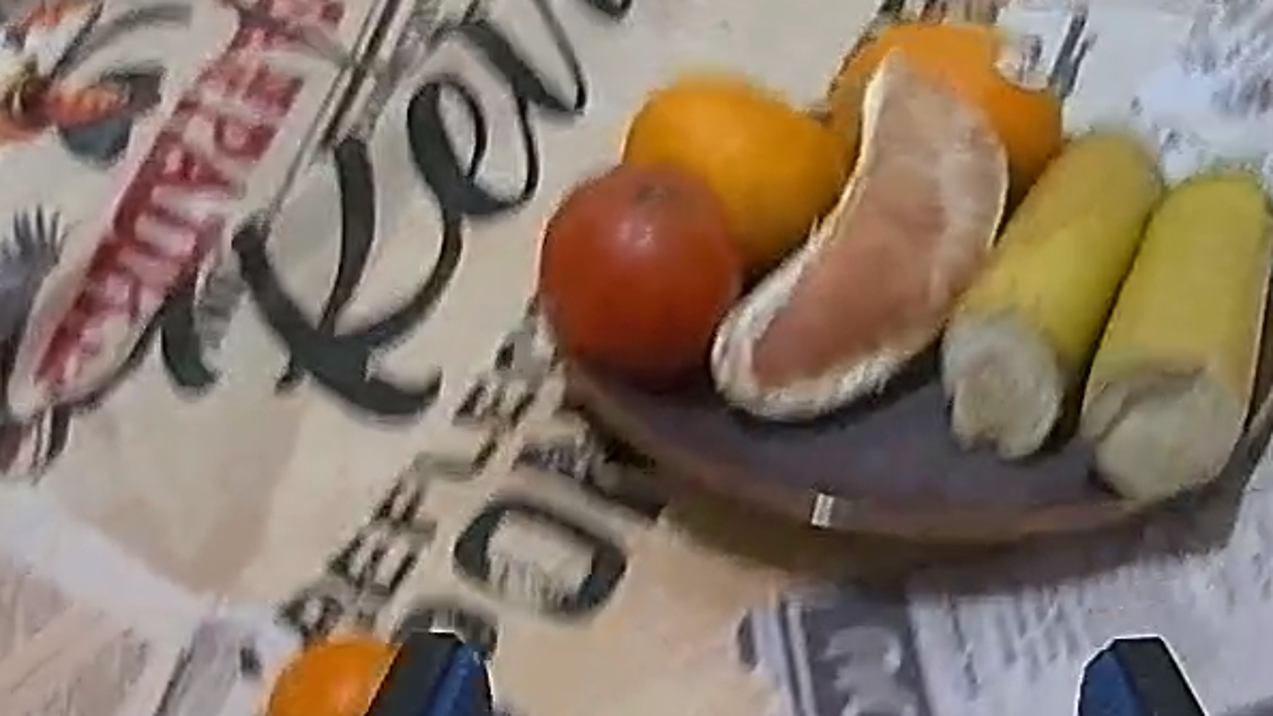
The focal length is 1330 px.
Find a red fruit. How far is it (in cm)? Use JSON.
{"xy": [639, 271], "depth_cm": 29.4}
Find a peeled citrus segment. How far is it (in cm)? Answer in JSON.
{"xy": [877, 266], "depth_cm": 31.6}
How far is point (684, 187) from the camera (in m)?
0.303
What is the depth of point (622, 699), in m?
0.273
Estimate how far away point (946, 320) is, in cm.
32.5
